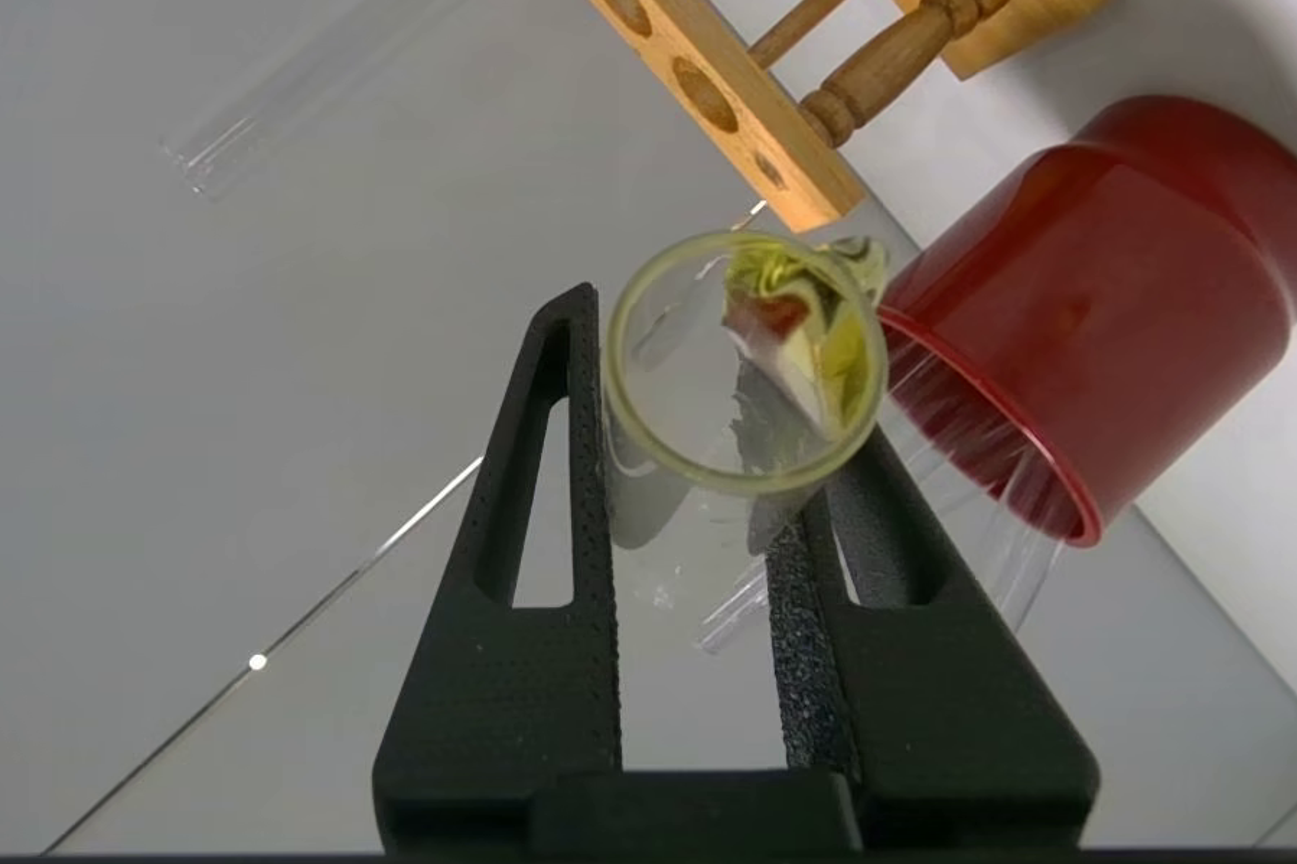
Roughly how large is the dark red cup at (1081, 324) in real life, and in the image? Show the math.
Physical size ~ 11.2 cm
Edges: (951, 453), (1270, 138)
Apparent size = sqrt((1270 - 951)**2 + (453 - 138)**2) = 448 px
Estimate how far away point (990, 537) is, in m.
0.451
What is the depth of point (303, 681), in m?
0.421
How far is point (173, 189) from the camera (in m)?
0.405
